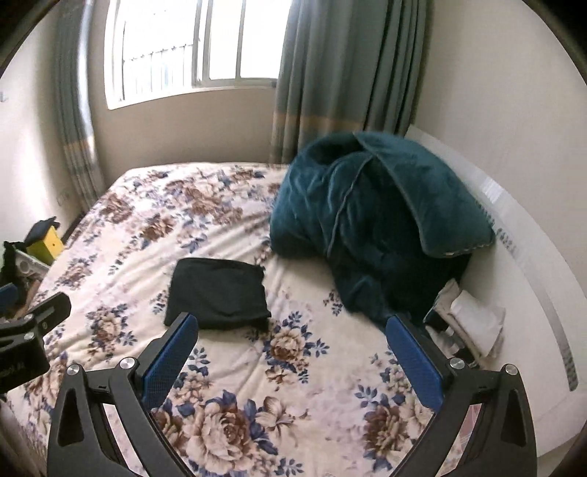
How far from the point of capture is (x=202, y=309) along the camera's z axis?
0.683m

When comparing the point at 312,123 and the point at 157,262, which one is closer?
the point at 157,262

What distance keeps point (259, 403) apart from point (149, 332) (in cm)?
41.9

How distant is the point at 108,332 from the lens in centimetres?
54.5

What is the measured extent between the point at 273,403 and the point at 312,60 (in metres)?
1.745

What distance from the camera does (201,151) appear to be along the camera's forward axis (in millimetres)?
1502

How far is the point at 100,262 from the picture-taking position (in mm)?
720

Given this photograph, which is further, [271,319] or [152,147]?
[152,147]

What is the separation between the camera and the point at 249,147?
4.995 ft

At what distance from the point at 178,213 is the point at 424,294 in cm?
116.3

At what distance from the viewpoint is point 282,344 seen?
66.9cm

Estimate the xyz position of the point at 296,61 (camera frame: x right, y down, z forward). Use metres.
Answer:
(0.035, -1.235, 1.064)

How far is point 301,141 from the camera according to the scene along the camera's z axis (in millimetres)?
1399

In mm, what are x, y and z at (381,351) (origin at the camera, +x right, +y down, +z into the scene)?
(317, 351, 685)

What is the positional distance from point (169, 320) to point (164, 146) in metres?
1.449

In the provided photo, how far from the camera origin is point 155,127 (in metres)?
1.317
